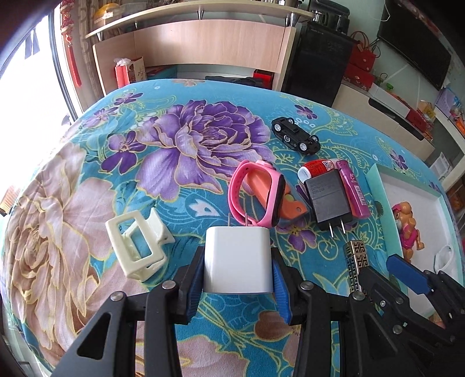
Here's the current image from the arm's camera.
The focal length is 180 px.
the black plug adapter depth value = 16 cm
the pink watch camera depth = 14 cm
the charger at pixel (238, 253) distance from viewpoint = 10 cm
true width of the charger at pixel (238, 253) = 4 cm
